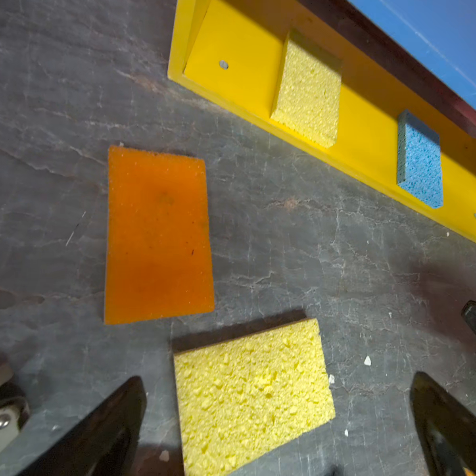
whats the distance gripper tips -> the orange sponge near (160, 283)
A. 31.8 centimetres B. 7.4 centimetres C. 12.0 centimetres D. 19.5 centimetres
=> C
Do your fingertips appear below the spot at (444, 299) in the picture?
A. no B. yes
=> B
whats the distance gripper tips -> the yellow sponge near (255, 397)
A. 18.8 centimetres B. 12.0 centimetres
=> B
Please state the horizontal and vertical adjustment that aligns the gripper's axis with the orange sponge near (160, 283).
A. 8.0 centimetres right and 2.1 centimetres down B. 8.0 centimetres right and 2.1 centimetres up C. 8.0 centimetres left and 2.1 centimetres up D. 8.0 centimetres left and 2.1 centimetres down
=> D
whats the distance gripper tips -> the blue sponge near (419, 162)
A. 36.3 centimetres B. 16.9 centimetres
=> A
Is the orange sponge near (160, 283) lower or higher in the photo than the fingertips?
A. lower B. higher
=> B
